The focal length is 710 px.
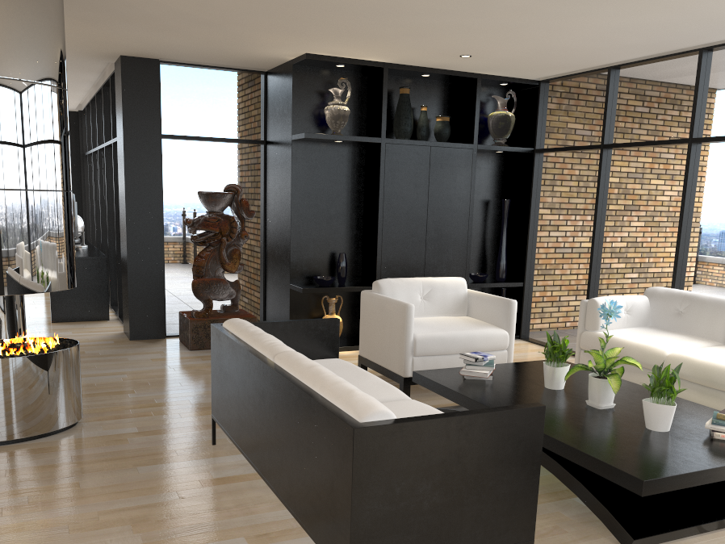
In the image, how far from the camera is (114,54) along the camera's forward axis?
686 centimetres

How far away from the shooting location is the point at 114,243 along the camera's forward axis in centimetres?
894

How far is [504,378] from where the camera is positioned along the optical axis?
4.68 metres

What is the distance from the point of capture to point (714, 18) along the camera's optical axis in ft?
16.2

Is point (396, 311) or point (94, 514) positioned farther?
point (396, 311)

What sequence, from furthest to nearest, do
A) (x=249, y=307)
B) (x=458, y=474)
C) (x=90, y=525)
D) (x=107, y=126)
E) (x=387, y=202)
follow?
(x=107, y=126)
(x=249, y=307)
(x=387, y=202)
(x=90, y=525)
(x=458, y=474)

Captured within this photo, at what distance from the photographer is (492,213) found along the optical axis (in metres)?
7.97

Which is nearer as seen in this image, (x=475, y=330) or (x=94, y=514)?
(x=94, y=514)

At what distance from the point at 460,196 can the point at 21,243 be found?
14.6 feet

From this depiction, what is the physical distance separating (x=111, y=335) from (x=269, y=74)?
10.3ft

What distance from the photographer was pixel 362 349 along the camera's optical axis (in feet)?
19.4

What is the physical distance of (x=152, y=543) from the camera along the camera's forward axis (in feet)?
9.83

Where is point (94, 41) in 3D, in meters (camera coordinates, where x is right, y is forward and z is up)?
(-2.30, 6.29, 1.96)

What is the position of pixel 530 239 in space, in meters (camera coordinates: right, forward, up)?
(1.82, 7.78, 0.35)

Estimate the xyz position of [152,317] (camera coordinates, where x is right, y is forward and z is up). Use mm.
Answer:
(-2147, 7240, -467)

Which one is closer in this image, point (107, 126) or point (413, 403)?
point (413, 403)

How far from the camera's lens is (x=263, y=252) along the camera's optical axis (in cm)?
774

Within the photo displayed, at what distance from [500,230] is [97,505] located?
18.7ft

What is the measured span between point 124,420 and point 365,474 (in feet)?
9.09

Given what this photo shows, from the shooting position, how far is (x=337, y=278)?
7124 mm

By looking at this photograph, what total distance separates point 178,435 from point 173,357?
7.14 ft

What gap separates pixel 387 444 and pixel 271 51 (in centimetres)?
488

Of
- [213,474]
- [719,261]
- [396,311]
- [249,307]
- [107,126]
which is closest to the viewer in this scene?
[213,474]
